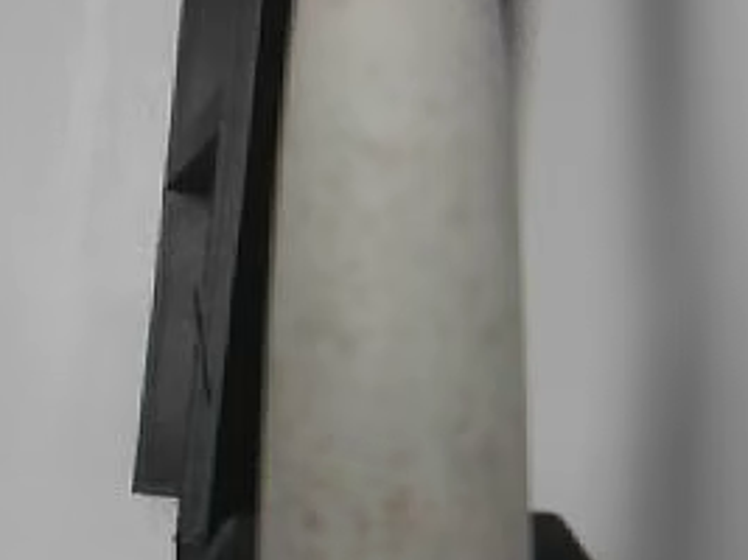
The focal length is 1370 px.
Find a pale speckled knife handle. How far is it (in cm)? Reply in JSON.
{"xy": [396, 513], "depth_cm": 9.0}
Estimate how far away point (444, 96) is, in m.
0.094
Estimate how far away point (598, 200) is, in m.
0.345
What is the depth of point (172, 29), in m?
0.343
